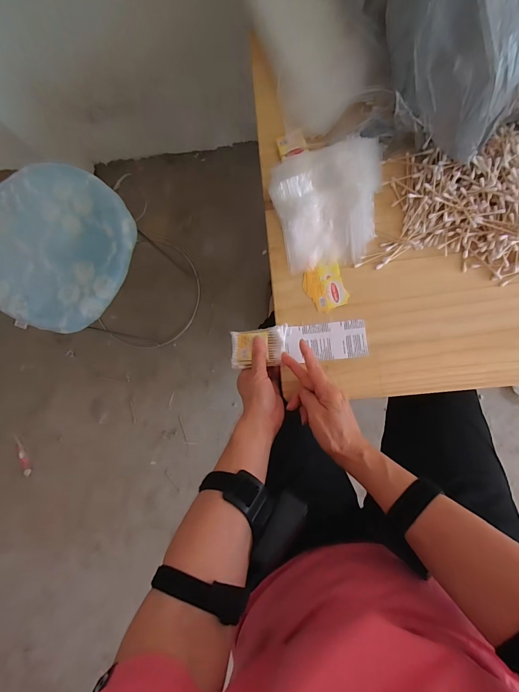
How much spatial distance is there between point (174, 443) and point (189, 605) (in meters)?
0.719

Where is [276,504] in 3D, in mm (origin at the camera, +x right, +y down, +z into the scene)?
(18, 167, 333)

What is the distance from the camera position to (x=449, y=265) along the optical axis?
17.35 inches

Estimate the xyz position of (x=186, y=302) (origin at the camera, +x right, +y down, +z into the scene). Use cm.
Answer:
(-23.2, -13.9, 100.5)

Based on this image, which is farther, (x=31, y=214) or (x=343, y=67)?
(x=31, y=214)

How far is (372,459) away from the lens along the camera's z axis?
0.339 metres

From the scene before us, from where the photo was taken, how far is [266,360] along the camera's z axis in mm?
442

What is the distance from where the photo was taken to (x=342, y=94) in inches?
17.00

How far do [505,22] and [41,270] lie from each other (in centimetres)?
68.7

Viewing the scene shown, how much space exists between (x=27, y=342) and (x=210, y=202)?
699 millimetres

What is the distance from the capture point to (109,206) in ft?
1.866

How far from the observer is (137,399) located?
3.145ft

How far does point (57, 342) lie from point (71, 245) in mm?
500

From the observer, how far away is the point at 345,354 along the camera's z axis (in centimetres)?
44.9

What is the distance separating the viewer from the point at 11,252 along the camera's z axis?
0.569m

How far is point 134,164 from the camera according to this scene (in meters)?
0.970

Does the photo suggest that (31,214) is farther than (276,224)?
Yes

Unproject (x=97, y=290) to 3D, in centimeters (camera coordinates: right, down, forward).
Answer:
(-28.7, -9.9, 56.4)

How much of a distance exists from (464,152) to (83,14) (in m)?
0.757

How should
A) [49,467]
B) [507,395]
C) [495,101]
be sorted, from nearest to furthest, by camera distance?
[495,101], [507,395], [49,467]

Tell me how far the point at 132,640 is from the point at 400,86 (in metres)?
0.614

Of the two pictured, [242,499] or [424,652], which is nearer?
[424,652]

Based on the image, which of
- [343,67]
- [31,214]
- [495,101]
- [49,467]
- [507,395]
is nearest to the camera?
[495,101]
